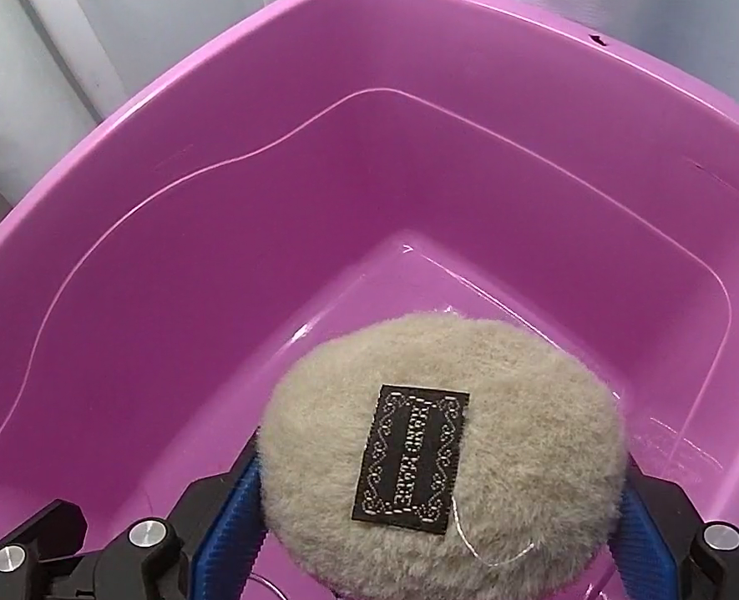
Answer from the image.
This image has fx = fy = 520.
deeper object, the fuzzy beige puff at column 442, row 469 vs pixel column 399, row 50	pixel column 399, row 50
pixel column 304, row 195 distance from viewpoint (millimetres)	282
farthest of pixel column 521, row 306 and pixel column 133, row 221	pixel column 521, row 306
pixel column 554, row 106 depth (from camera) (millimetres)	187
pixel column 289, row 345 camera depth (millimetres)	330
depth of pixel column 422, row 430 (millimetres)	88
